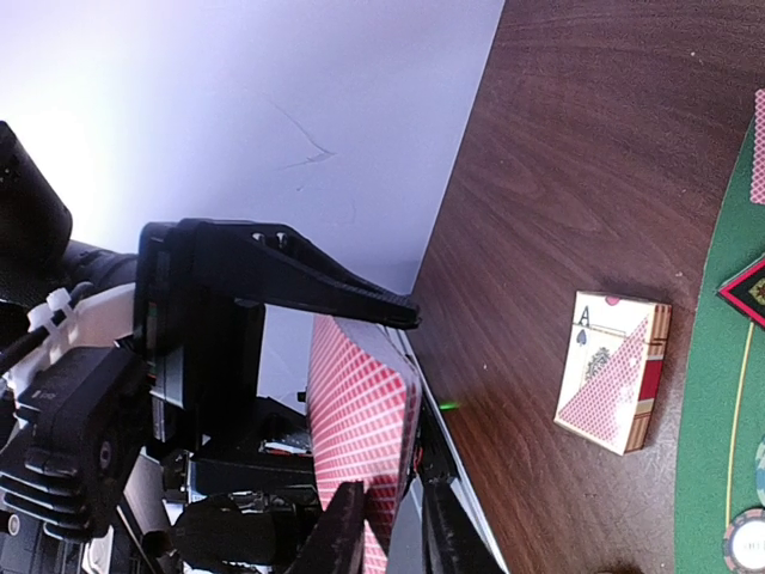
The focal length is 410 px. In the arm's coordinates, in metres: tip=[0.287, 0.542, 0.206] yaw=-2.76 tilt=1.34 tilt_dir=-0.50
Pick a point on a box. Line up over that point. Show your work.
Box: pixel (617, 343)
Going straight down, the gripper lands at: (394, 501)
Offset right in the image ~ -0.050 m, ignoring height (the point only appears right of the landing spot because of the viewpoint)
Offset up in the image ~ 0.066 m
Image right, in the arm's axes = (cos(yaw), sin(yaw)) = (cos(-2.76), sin(-2.76)) = (-0.928, -0.372)
Image up, in the arm's axes = (-sin(yaw), cos(yaw)) = (0.372, -0.928)
Move = offset right * image right + offset up * image up = -0.050 * (-0.928, -0.372) + 0.066 * (0.372, -0.928) = (0.071, -0.043) m
New position = tip + move = (0.287, 0.542) + (0.071, -0.043) = (0.358, 0.499) m
Distance to move = sqrt(0.071**2 + (-0.043)**2) = 0.083 m
Lined up before the move (within 0.02 m)? 0.083 >= 0.02, so no
